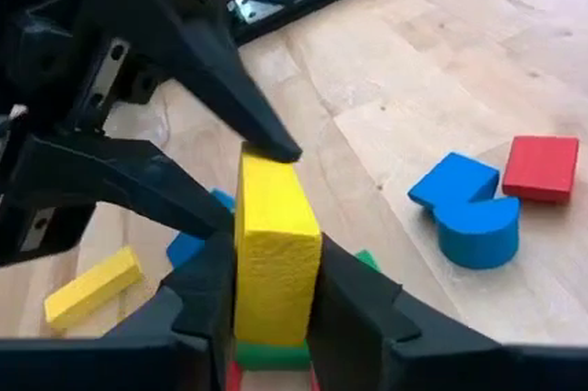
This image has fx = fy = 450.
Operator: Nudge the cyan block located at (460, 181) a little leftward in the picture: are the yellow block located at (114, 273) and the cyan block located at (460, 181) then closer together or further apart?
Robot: closer together
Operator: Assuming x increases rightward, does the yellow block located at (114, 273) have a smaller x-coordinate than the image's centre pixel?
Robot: yes
